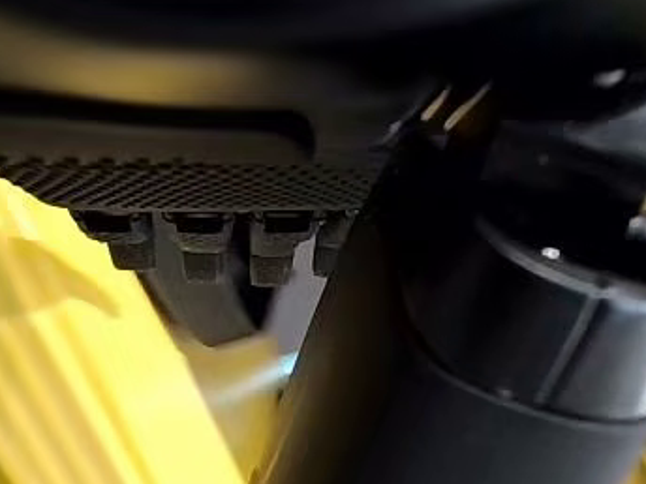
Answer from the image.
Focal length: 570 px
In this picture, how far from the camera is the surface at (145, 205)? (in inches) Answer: Roughly 3.5 inches.
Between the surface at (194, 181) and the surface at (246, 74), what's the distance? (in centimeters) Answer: Roughly 2.5 centimeters in a straight line.
